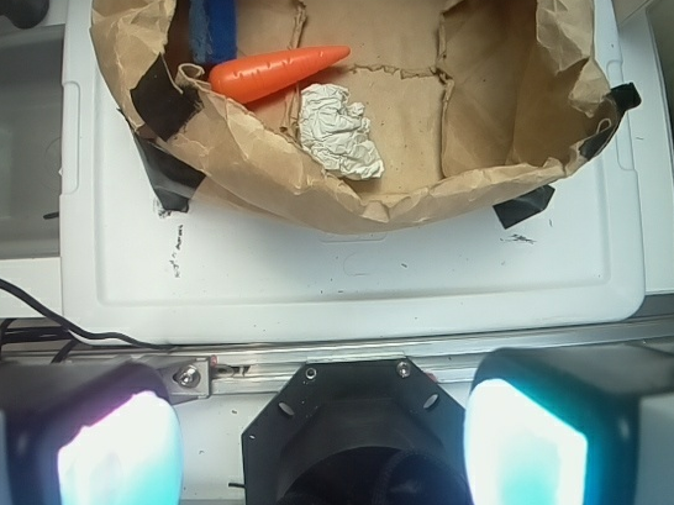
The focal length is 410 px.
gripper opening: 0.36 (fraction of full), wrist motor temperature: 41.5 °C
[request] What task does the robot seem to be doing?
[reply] Picking items from a bag
[request] By what amount is the white paper @ (x=340, y=130) deeper than the bag @ (x=426, y=196) (mm)? Just the number.
[reply] 83
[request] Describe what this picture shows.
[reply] An open brown paper bag holding a toy carrot, a crumpled piece of paper and a blue object is taped onto a white plastic surface, with parts of a gripper along the bottom edge.
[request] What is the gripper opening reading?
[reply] 0.36 of full
[request] what is distance of the white lid @ (x=352, y=274) to the camera
(Unit: mm) Just the number.
[reply] 278
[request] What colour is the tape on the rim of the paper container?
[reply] Black
